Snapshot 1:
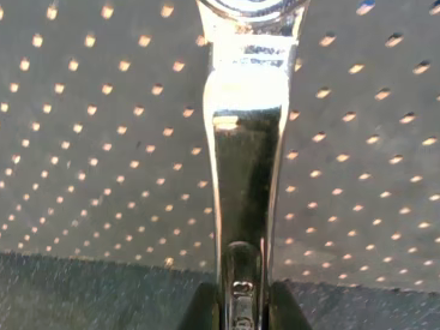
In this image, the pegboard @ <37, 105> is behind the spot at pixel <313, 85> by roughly 3.7 cm.
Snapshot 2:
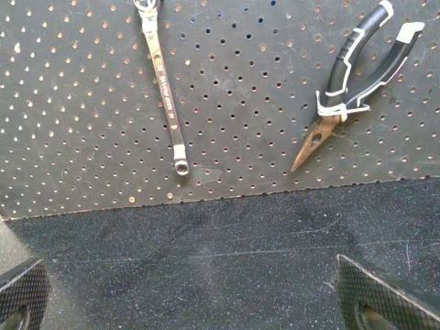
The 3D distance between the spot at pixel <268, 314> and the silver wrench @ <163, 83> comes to 23.5 cm.
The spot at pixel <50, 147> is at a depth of 34.8 cm.
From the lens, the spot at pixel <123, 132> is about 34.0 cm away.
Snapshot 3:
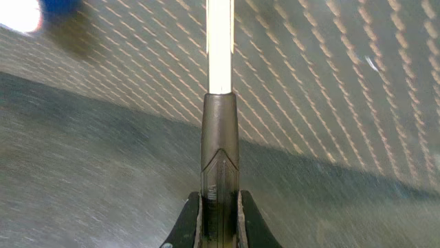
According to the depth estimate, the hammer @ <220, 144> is 8.5 cm from the camera.
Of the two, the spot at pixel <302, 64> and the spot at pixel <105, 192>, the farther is the spot at pixel <105, 192>.
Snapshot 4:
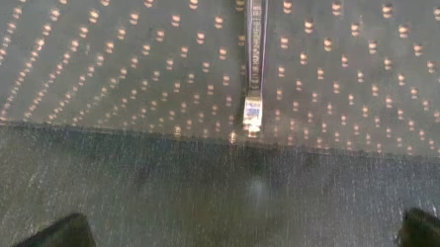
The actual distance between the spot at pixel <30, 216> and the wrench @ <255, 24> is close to 25.8 cm.
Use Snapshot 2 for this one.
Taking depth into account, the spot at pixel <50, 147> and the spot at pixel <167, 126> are 15.2 cm apart.
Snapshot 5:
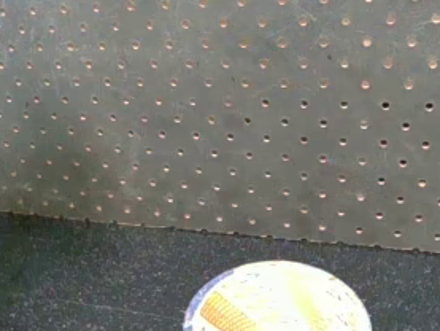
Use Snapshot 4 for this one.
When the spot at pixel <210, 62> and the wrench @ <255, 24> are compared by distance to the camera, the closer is the wrench @ <255, 24>.
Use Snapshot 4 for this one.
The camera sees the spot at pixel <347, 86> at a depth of 21.4 cm.
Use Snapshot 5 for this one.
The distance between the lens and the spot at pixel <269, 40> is 34.0 cm.
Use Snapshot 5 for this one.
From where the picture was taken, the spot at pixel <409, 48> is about 31.7 cm away.
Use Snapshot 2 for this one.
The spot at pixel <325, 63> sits 31.1 cm from the camera.
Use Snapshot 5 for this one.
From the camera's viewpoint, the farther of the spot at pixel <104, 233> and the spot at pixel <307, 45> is the spot at pixel <104, 233>.
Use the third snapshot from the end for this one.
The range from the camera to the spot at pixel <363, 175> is 35.4 cm.
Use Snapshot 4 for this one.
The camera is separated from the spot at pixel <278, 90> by 23.1 cm.
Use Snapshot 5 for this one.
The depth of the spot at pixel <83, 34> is 37.7 cm.
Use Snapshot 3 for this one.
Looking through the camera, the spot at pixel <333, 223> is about 31.4 cm away.
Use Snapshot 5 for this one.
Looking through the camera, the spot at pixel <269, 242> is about 38.8 cm away.
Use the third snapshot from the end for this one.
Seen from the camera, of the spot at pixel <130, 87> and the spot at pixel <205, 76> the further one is the spot at pixel <130, 87>.
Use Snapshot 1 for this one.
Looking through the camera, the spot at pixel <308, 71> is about 16.6 cm away.
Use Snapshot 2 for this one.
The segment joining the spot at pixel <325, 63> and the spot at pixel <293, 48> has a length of 3.6 cm.
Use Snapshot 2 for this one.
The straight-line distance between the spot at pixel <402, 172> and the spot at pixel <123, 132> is 32.3 cm.
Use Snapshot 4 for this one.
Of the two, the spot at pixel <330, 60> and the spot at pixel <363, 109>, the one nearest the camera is the spot at pixel <330, 60>.
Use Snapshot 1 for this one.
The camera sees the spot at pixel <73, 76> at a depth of 19.0 cm.
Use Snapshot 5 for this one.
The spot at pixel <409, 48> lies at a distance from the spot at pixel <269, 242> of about 16.6 cm.
